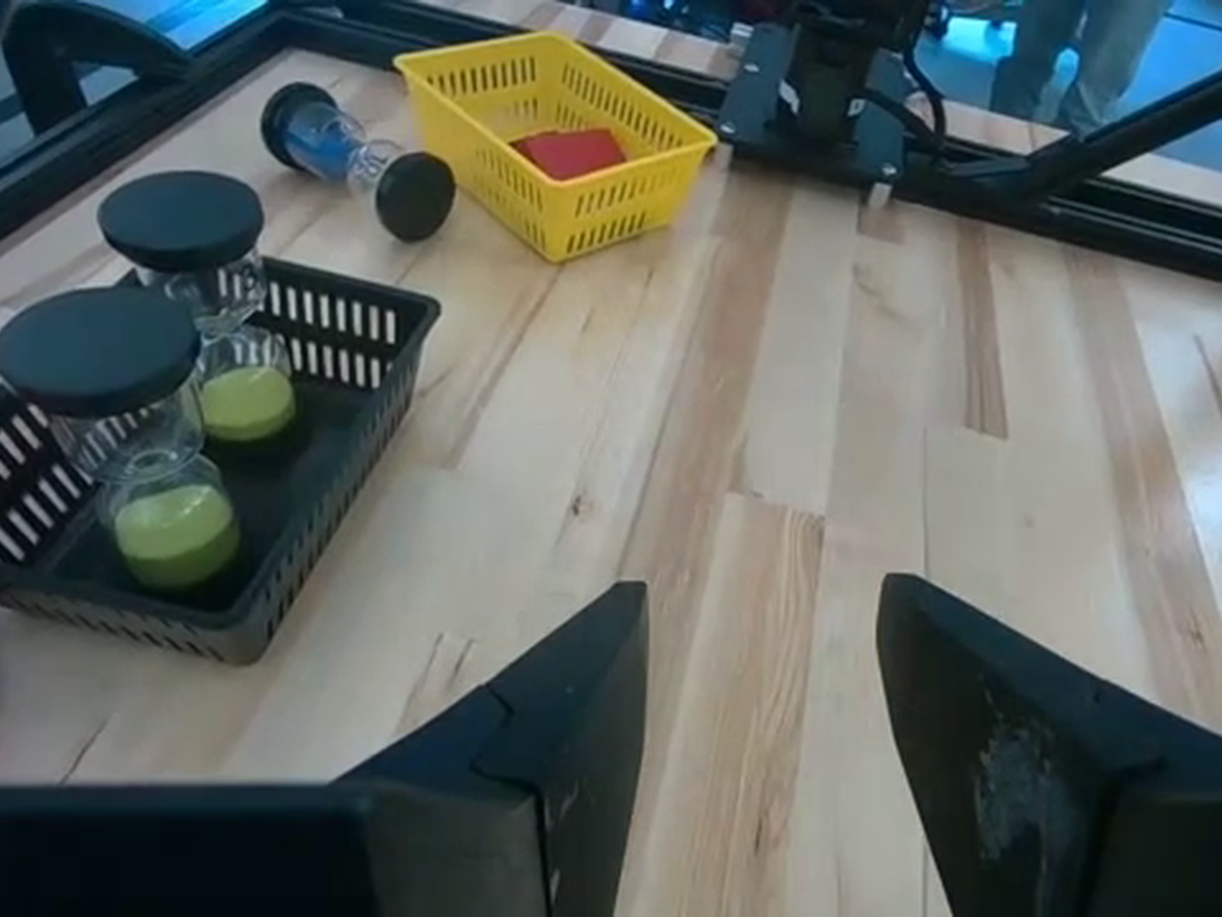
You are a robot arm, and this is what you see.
To place the yellow bin near 640,187 at the black bin near 350,447, the robot would have to move it horizontally to the left in the image.
the location of the red block near 571,154 relative to the black bin near 350,447, in camera left/right, up/down, forward/back: 52 mm right, 171 mm up and 176 mm forward
the depth move for the black bin near 350,447 to reach the yellow bin near 640,187, relative to the camera, is farther
The black bin near 350,447 is the target; the vertical direction the yellow bin near 640,187 needs to travel in the image is down.
